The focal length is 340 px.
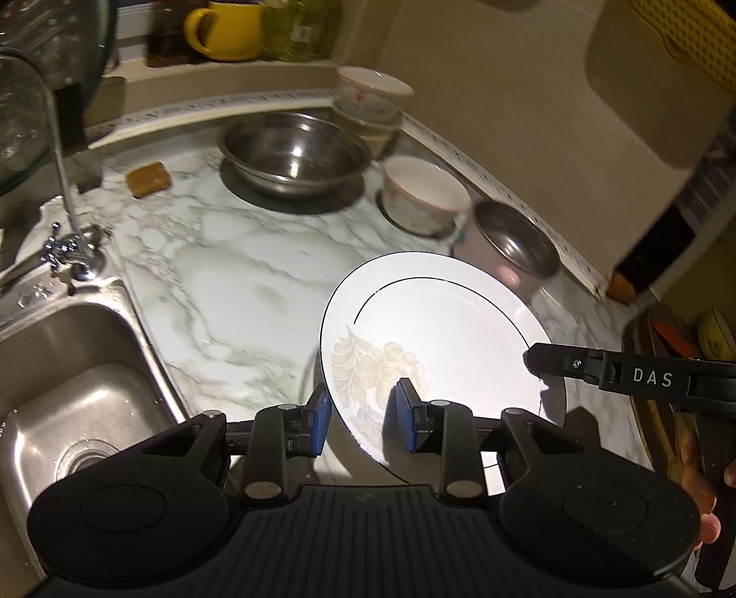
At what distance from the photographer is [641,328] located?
15.84 inches

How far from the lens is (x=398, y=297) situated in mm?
198

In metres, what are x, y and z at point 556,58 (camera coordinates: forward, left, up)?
(0.293, -0.239, 0.307)

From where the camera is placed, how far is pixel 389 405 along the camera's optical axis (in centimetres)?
16.2

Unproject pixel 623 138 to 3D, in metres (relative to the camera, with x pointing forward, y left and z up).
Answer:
(0.283, -0.306, 0.198)

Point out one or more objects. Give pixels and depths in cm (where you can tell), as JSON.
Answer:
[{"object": "faucet", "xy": [68, 239]}, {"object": "wide steel bowl", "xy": [293, 156], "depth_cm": 43.5}, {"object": "white plate", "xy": [442, 340], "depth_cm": 19.6}, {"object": "marble tabletop", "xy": [217, 284], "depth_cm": 28.4}, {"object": "yellow mug", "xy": [226, 30], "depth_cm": 29.2}, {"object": "sink", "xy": [82, 392], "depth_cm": 29.7}]

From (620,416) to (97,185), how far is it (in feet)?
2.35

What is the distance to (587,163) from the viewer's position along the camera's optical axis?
0.33m

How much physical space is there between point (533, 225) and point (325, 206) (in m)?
0.26

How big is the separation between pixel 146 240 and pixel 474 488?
0.34 m

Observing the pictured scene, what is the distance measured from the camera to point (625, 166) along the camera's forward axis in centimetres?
29.7

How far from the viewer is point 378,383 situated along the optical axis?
0.546ft

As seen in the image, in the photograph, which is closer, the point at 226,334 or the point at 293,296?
the point at 226,334

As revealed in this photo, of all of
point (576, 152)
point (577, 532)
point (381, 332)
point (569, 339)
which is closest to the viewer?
point (577, 532)

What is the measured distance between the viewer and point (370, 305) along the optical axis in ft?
0.61

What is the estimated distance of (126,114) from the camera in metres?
0.28

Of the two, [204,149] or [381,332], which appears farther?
[204,149]

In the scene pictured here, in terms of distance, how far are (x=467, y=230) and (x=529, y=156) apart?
16.2cm
